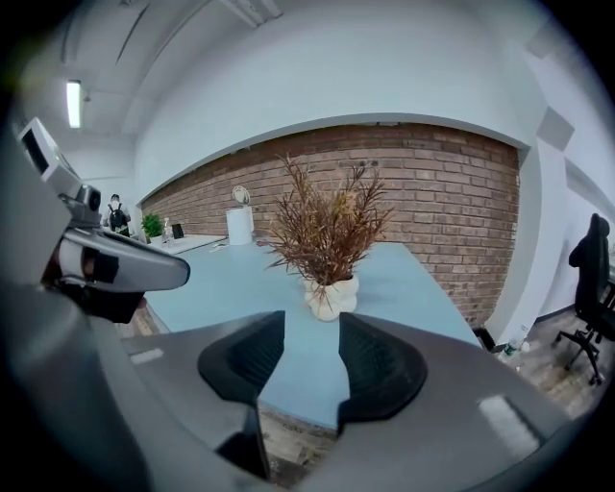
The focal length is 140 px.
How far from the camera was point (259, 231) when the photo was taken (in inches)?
40.63

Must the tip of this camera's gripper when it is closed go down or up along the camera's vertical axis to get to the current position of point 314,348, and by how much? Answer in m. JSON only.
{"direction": "down", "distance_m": 0.110}

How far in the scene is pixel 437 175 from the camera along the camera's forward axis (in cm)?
58.7

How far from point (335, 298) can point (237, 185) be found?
112.2 centimetres

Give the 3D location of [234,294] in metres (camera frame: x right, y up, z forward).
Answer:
(-0.194, -0.134, 0.344)

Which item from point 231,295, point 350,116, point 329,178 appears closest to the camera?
point 231,295

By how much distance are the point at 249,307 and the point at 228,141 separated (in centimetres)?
109.9

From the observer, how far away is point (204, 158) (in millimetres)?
929

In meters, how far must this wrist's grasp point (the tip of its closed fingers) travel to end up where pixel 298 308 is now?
0.204

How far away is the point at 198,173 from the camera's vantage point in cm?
114.3

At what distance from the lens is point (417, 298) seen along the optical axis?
0.281m

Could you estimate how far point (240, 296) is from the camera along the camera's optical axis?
0.336 meters

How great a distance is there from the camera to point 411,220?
695 mm

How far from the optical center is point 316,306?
24.8cm

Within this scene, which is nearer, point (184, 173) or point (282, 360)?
point (282, 360)

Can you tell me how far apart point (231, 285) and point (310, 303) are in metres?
0.259

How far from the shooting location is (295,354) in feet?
0.613

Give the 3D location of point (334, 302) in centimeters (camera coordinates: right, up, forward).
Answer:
(4.4, -10.1, 23.7)

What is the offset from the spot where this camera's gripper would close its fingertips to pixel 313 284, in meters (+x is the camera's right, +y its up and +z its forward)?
(0.014, -0.019, 0.139)

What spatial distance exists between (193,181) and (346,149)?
4.853 ft

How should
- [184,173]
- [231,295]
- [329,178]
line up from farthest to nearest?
[184,173], [329,178], [231,295]

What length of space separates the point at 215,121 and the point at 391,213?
1425 millimetres

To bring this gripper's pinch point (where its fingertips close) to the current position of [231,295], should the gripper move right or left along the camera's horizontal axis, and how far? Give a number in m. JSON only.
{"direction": "left", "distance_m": 0.196}

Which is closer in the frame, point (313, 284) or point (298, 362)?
point (298, 362)

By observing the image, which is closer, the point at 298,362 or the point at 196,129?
the point at 298,362

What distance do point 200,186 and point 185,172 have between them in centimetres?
26.9

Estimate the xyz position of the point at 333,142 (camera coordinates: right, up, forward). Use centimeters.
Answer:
(14.1, 57.8, 73.2)
